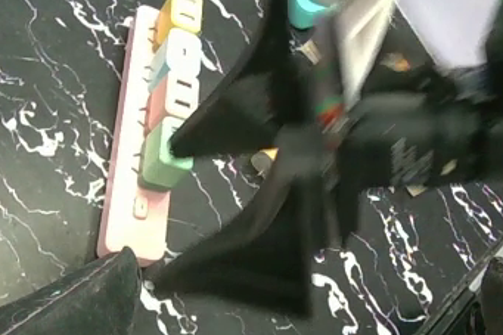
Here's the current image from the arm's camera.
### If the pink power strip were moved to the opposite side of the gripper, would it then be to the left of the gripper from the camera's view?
no

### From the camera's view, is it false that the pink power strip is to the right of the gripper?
yes

